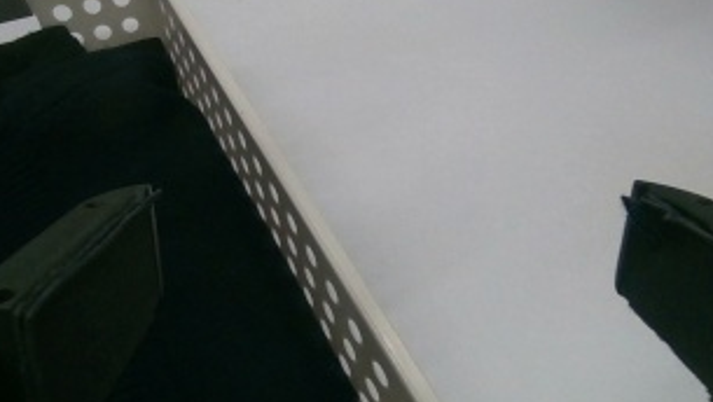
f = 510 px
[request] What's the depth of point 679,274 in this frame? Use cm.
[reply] 8.1 cm.
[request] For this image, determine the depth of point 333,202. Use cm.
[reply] 27.4 cm.
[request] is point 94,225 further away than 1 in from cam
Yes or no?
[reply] Yes.
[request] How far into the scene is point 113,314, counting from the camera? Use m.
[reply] 0.077 m.
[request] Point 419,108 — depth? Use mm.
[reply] 318 mm.
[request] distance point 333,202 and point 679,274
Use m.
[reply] 0.202 m.
